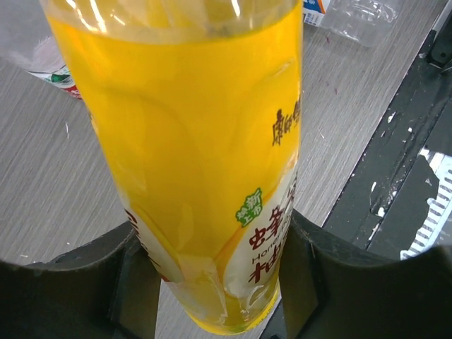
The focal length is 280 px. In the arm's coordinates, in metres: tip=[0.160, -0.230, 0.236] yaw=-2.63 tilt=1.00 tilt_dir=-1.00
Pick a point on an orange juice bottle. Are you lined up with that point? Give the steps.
Orange juice bottle: pixel (188, 82)
Spot straight below the gripper: (220, 204)
Offset right in the picture ~ 0.005 m (as if seen from straight overhead; perspective puts the point's pixel left of the landing spot)
Offset up in the picture ~ 0.023 m
Picture right, in the arm's axes = (cos(yaw), sin(yaw)) = (cos(-2.63), sin(-2.63)) = (-0.872, -0.490)
Picture up, in the arm's axes = (-sin(yaw), cos(yaw)) = (0.490, -0.872)
Move = offset right * picture right + offset up * picture up = 0.005 * (-0.872, -0.490) + 0.023 * (0.490, -0.872) = (0.007, -0.023) m
New position = tip + move = (0.160, -0.230) + (0.007, -0.023) = (0.167, -0.253) m
Length of the move = sqrt(0.007**2 + (-0.023)**2) = 0.024 m
Lined up (within 0.02 m)? 0.024 >= 0.02, so no
